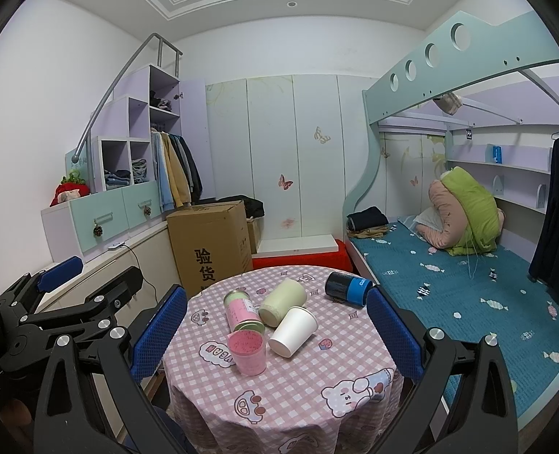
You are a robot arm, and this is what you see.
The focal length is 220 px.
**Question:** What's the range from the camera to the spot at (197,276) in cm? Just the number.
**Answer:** 136

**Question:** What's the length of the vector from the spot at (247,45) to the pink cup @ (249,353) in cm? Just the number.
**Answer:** 223

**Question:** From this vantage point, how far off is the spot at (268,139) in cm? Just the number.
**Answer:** 179

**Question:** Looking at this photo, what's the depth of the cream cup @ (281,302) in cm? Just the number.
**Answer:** 46

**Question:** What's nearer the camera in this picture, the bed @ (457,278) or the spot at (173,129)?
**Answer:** bed @ (457,278)

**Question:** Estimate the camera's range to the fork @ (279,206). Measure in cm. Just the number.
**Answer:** Can't see any fork.

